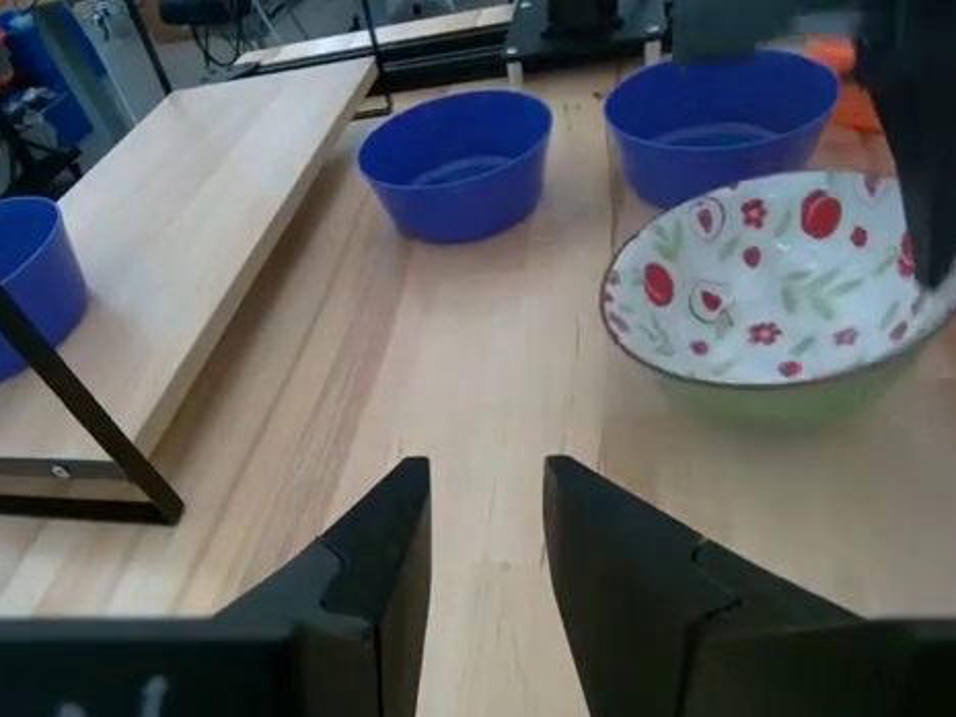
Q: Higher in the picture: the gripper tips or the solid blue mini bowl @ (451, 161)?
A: the solid blue mini bowl @ (451, 161)
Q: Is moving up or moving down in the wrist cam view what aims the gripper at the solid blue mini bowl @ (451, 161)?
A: up
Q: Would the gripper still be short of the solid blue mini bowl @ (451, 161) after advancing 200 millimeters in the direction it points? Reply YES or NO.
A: YES
